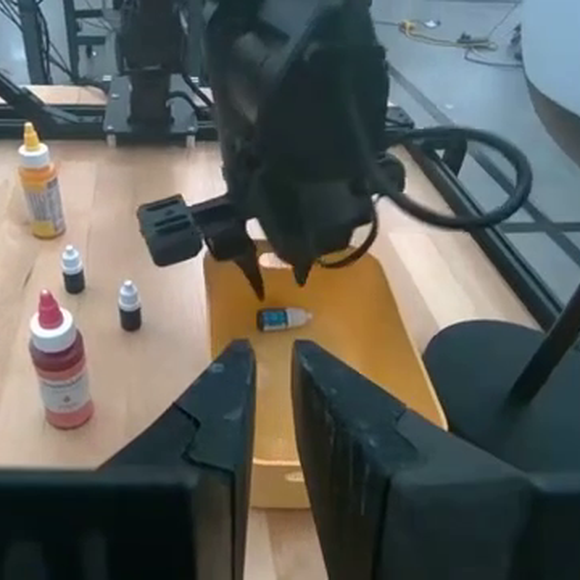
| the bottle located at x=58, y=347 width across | 3.2 centimeters |
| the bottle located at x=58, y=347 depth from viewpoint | 32.3 centimeters |
